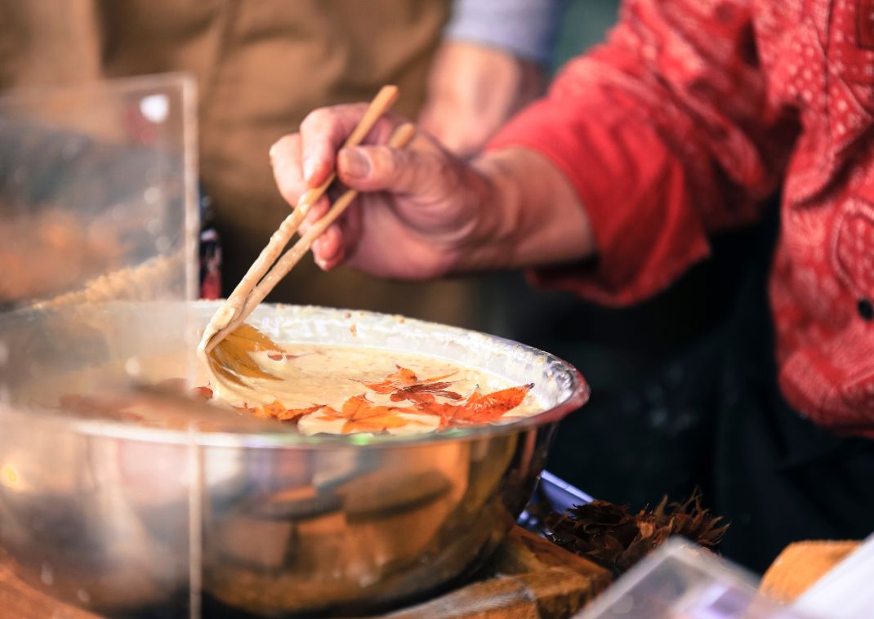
### Report the depth value at the pair of chopsticks.
a: 64 cm
b: 160 cm
c: 102 cm
c: 102 cm

### Depth comparison between the maple leaf garnish at (477, 407) and the point at (630, 483): which is farther?
a: the point at (630, 483)
b: the maple leaf garnish at (477, 407)
a: the point at (630, 483)

### Is the point at (305, 349) less than 190 cm away from where the picture was taken?
a: No
b: Yes
b: Yes

### How far do you reckon the point at (305, 349) is from the pair of chopsticks at (289, 227)?
a: 8 cm
b: 3 cm
c: 5 cm
d: 2 cm
a: 8 cm

### I'd like the distance from the camera to the point at (295, 346).
a: 100 cm
b: 154 cm
a: 100 cm

### how far is the point at (630, 483) from the maple leaf garnish at (477, 407) in real life
a: 52 cm
b: 27 cm
c: 14 cm
d: 102 cm
a: 52 cm

